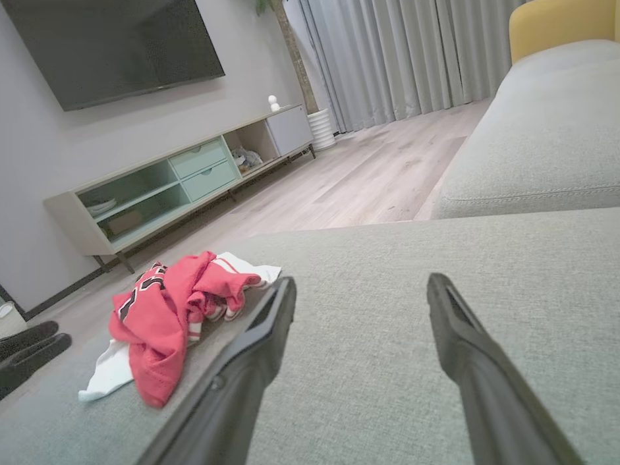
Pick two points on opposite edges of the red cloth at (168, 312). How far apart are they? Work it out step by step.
Actual size ≈ 13.6 cm
Endpoints: (129, 362), (215, 254)
Apparent size = √((215 - 129)² + (362 - 254)²) = 138 px
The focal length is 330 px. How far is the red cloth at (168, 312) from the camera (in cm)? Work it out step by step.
Depth = focal length · actual size / apparent size = 330 · 13.6 / 138 = 32.5 cm
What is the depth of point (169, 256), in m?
1.869
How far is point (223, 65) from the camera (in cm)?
262.1
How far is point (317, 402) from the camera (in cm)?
20.5
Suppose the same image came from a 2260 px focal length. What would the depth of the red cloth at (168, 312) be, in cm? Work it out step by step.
Depth = focal length · actual size / apparent size = 2260 · 13.6 / 138 = 222.7 cm
